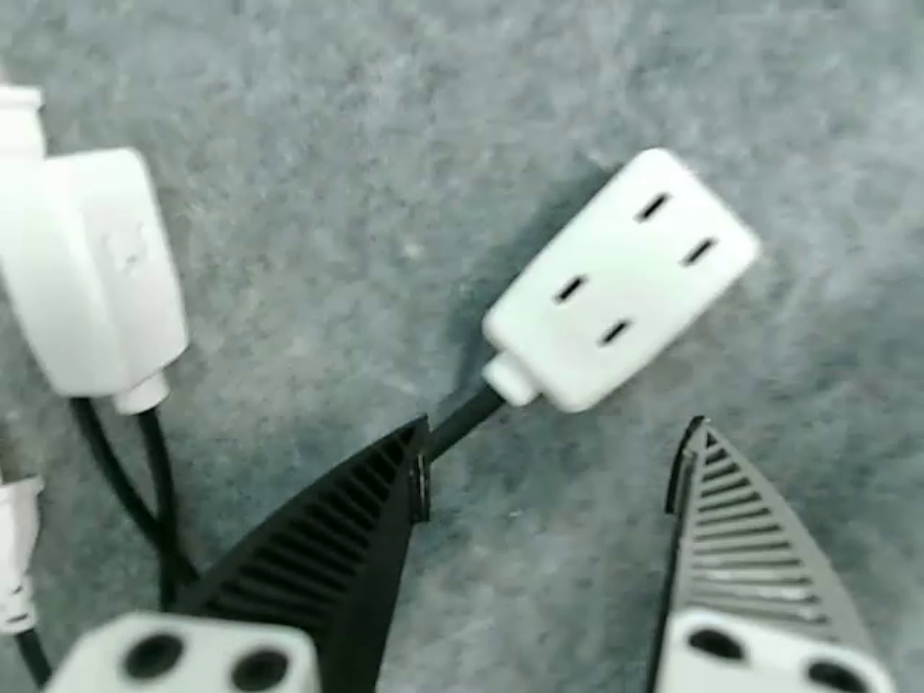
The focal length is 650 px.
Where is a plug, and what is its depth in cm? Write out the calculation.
Pixel: (656, 246)
Edge pixels: (504, 398), (710, 192)
Apparent size = sqrt((710 - 504)^2 + (398 - 192)^2) = 291 px
Real size ≈ 5.5 cm
Distance from the camera = focal length * real size / apparent size = 650 * 5.5 / 291 = 12.3 cm
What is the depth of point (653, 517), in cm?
15.3
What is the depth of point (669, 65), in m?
0.132
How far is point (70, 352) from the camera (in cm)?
13.5
